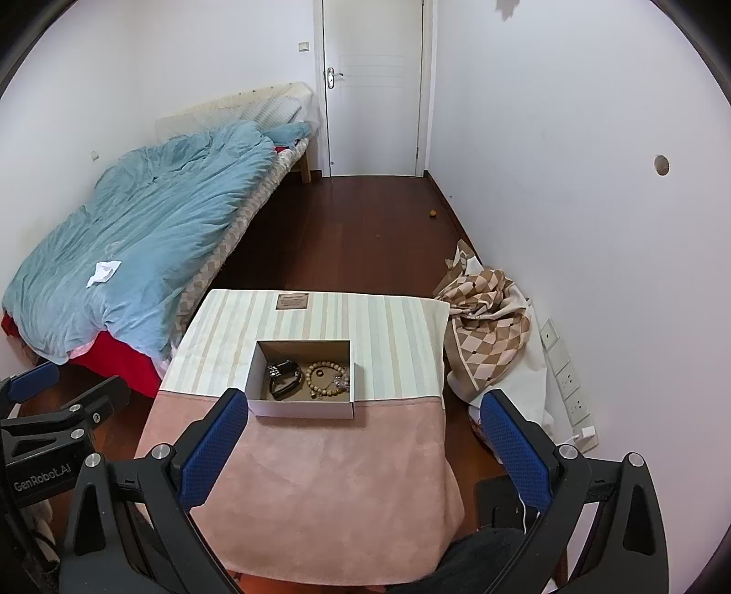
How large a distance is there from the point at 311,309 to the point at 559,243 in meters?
0.757

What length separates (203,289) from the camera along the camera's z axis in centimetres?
75.4

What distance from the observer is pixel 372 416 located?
1.507ft

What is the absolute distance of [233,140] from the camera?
1.355 metres

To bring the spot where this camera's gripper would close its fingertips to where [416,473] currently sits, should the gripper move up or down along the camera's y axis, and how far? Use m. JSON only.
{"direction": "down", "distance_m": 0.220}

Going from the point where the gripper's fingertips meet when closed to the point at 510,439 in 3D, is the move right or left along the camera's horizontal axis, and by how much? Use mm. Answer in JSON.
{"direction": "right", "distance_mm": 51}

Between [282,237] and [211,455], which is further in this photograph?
[282,237]

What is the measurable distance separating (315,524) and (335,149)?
8.352 feet

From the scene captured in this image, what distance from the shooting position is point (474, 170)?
1314 mm

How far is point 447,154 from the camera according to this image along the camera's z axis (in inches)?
68.34

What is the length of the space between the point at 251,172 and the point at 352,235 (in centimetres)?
76.2

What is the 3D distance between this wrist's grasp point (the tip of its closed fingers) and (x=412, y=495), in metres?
0.347

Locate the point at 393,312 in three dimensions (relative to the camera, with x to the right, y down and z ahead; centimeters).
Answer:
(6.6, 0.5, 62.5)

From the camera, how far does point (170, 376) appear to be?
1.626 ft

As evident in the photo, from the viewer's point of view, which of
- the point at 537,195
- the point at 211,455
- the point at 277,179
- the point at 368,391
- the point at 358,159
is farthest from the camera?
the point at 358,159

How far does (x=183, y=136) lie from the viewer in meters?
1.441

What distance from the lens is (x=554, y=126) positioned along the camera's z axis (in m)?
0.589

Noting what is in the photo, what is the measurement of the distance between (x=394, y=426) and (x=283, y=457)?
19.4 cm

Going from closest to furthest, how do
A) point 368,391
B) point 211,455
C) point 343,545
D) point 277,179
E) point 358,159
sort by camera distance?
point 211,455
point 343,545
point 368,391
point 277,179
point 358,159

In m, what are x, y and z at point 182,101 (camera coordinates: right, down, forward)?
(-1.637, -1.887, 1.599)

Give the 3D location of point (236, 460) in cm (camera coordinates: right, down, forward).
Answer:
(-21.4, 25.2, 39.2)

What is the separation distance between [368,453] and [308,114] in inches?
90.20

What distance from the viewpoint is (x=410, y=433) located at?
0.436 meters

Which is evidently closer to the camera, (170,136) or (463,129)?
(463,129)

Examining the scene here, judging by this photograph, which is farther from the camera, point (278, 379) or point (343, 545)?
point (278, 379)

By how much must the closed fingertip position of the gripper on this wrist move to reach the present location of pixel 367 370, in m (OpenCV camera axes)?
(0.006, 0.077, 0.394)

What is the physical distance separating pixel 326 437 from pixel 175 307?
511 millimetres
